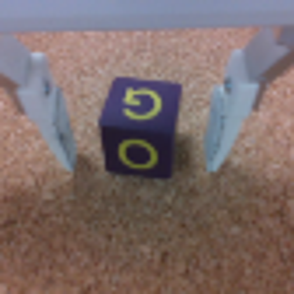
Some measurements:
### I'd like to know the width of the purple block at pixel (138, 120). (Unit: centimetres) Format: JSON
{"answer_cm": 3.3}

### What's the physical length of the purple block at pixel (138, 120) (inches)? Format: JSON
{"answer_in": 1.8}

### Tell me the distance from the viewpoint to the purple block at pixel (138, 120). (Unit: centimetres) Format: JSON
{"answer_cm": 16.7}

